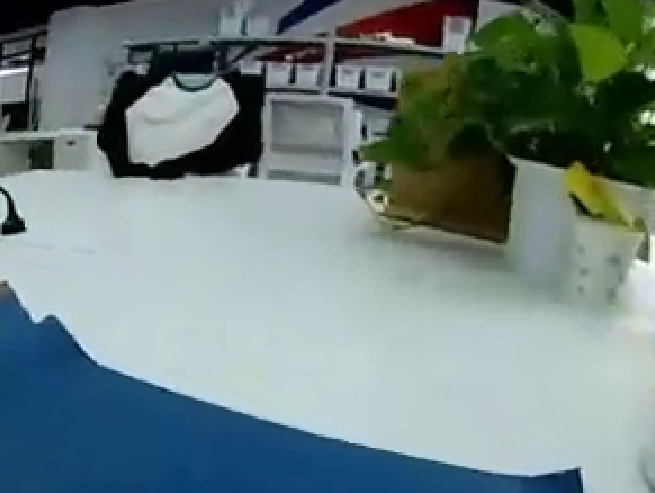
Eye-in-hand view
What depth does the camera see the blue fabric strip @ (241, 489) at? About 0.172 m
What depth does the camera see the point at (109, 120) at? About 1.164 m
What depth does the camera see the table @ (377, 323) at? About 0.348 m
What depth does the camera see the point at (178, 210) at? About 0.690 m
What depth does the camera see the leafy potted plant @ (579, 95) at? About 0.397 m
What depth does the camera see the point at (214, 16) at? About 5.324 m
